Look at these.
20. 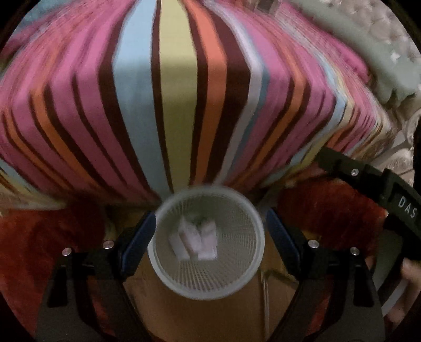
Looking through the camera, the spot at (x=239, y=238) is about 41 cm away.
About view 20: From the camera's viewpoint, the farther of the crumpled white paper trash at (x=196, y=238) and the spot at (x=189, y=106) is the crumpled white paper trash at (x=196, y=238).
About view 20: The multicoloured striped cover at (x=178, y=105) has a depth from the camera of 13 cm.
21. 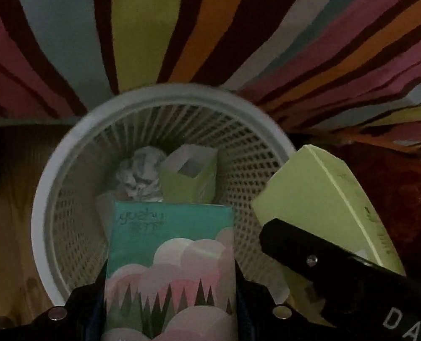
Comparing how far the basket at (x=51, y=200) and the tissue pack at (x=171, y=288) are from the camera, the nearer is the tissue pack.
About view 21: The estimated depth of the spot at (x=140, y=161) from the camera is 32 cm.
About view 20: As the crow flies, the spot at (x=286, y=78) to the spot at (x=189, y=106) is 10 cm.
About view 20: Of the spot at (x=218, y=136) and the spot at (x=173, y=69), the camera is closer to the spot at (x=173, y=69).
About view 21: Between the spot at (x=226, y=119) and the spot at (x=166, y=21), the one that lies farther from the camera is the spot at (x=226, y=119).
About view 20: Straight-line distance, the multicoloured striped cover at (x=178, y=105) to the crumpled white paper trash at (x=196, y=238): 41 cm.
